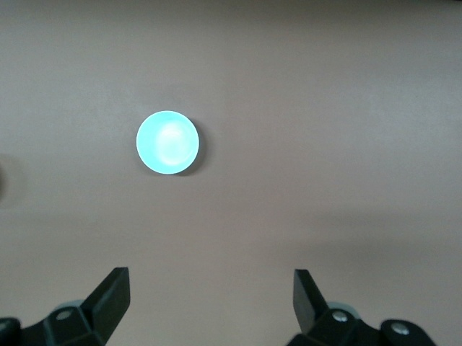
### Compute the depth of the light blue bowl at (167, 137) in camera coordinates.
56.1 centimetres

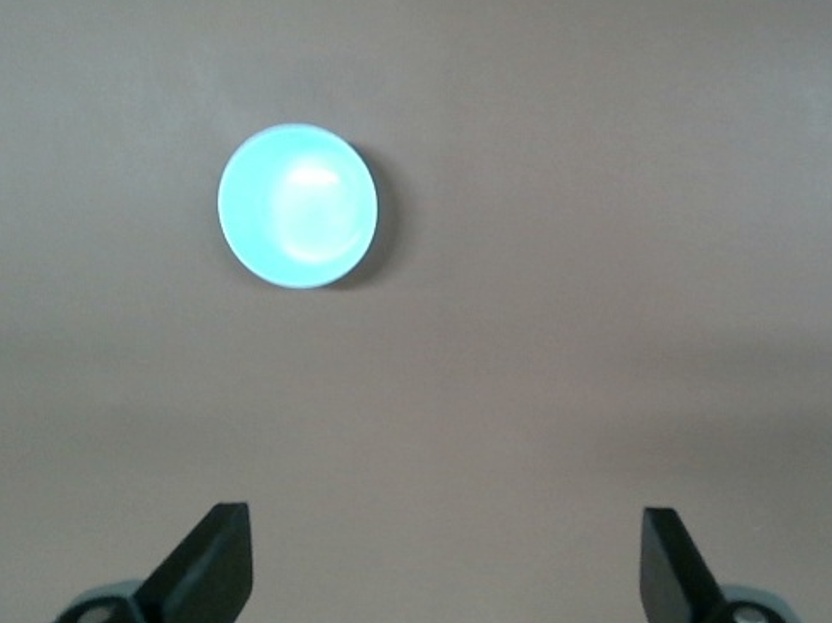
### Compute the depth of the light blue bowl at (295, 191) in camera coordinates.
52.4 centimetres

